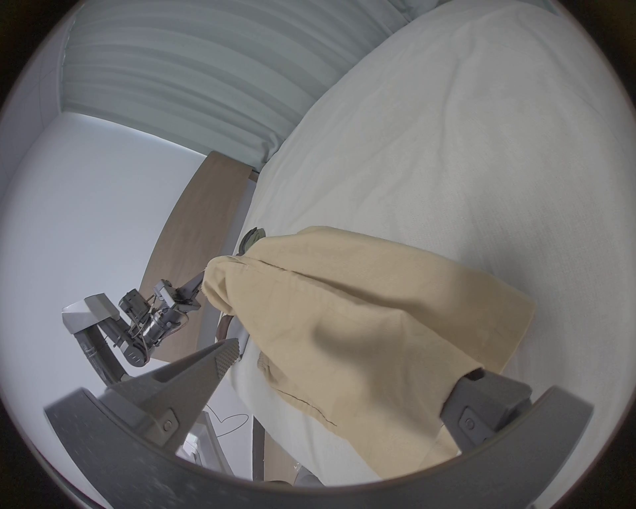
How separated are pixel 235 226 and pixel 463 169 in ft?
4.131

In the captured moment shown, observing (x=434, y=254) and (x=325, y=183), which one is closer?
(x=434, y=254)

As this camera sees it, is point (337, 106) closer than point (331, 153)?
No

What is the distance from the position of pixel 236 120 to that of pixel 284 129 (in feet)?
1.187

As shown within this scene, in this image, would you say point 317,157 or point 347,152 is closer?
point 347,152

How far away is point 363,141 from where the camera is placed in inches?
11.60

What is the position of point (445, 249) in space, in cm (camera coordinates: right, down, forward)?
(11.7, -0.5, 13.6)

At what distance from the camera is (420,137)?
18.5 cm

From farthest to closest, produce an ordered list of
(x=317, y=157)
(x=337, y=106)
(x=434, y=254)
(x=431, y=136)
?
(x=337, y=106)
(x=317, y=157)
(x=431, y=136)
(x=434, y=254)

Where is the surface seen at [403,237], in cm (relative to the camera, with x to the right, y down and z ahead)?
(9.4, -1.9, 17.6)

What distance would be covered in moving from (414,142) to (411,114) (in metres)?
0.077

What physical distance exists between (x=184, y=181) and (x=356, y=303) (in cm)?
149.6

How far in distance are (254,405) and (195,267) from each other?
2.820 ft

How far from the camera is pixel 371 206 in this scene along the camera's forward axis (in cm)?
22.8

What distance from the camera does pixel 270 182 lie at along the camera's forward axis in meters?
0.855

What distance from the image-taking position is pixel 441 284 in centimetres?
10.3

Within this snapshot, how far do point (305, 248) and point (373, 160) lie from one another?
195mm

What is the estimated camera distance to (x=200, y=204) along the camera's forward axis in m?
1.004

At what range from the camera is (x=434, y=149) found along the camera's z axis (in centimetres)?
16.3

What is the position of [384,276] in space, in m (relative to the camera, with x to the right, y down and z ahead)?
(0.053, 0.017, 0.131)

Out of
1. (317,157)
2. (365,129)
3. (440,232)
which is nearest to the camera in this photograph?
(440,232)

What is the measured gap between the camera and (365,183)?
0.832 ft

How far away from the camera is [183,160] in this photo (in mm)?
1050
